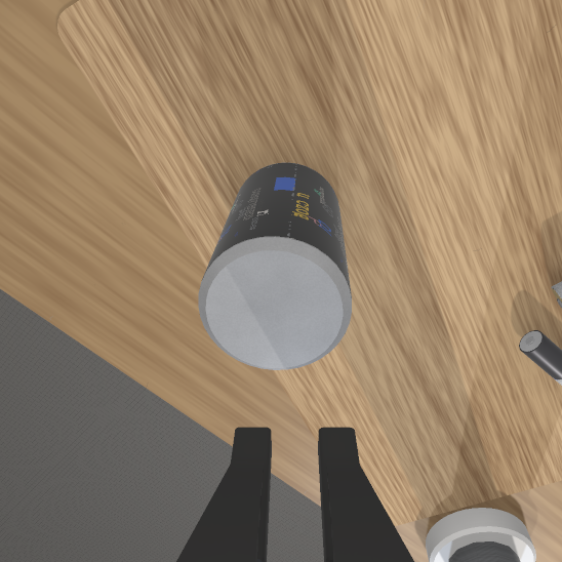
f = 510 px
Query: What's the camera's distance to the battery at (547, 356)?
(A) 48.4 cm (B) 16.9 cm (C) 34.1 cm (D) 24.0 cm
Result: (C) 34.1 cm
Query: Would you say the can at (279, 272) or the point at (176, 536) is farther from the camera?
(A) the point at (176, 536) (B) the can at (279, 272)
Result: (A) the point at (176, 536)
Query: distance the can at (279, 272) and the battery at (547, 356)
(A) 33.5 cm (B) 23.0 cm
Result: (B) 23.0 cm
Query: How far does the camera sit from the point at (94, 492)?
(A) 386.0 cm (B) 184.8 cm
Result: (B) 184.8 cm
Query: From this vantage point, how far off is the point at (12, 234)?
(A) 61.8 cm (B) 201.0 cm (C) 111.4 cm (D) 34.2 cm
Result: (D) 34.2 cm
